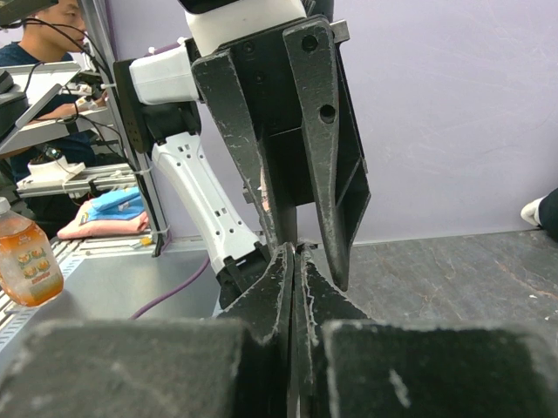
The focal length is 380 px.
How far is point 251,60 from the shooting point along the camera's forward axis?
0.19 meters

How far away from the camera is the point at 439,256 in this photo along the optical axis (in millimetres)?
685

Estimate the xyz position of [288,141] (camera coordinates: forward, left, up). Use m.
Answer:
(0.211, -0.006, 0.038)

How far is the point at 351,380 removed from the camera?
3.0 cm

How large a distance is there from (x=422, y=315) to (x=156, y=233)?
1.870 ft

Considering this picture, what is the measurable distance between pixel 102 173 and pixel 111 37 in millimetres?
696

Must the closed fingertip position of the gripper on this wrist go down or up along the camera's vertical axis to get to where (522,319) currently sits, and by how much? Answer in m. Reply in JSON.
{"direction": "down", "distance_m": 0.144}

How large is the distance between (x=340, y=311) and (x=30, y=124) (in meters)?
0.76

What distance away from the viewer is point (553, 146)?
2.338ft

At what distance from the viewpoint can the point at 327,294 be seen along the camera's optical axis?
0.304 feet

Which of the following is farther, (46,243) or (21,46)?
(21,46)

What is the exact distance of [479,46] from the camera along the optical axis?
644mm

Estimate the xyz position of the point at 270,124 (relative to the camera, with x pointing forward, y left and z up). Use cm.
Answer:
(20.6, 0.4, 4.6)

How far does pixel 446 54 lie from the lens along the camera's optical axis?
0.66 meters

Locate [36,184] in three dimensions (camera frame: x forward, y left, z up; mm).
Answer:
(1246, 778, 80)

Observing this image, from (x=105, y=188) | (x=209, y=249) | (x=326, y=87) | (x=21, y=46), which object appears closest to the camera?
(x=326, y=87)

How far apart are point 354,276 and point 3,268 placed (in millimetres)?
604

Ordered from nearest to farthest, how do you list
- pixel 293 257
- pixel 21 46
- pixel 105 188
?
1. pixel 293 257
2. pixel 105 188
3. pixel 21 46

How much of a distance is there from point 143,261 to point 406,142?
0.60 metres

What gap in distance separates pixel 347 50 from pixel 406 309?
0.46 m

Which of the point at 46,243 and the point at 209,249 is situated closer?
the point at 209,249

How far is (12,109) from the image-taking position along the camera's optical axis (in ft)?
1.53

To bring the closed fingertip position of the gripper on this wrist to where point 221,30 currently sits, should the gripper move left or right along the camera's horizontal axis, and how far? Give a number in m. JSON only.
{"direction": "left", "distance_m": 0.036}

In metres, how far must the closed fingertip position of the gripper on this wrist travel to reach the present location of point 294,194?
0.09

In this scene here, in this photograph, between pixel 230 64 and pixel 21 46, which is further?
pixel 21 46

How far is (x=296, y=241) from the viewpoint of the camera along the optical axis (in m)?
0.20

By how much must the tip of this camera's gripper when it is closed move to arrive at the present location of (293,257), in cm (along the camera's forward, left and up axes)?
(-2.3, 0.2, 0.1)
